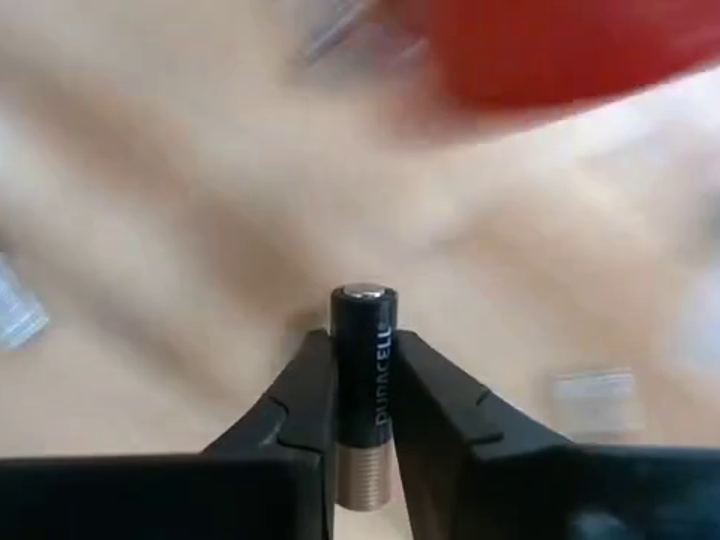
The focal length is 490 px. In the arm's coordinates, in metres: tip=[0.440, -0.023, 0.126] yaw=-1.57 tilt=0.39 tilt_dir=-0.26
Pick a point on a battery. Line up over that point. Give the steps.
Battery: at (363, 398)
Where the gripper would land: (364, 353)
Gap right in the image ≈ -0.003 m
Gap up in the image ≈ -0.006 m
Image right, in the arm's axes = (cos(yaw), sin(yaw)) = (cos(-1.57), sin(-1.57)) = (0.001, -1.000)
Image up, in the arm's axes = (-sin(yaw), cos(yaw)) = (1.000, 0.001)
Move = gap right × image right + gap up × image up = -0.003 × (0.001, -1.000) + (-0.006) × (1.000, 0.001) = (-0.006, 0.003) m
New position = tip + move = (0.440, -0.023) + (-0.006, 0.003) = (0.434, -0.020) m
Length of the move = √((-0.006)² + 0.003²) = 0.007 m
Already lined up (within 0.02 m)? 0.007 < 0.02, so yes
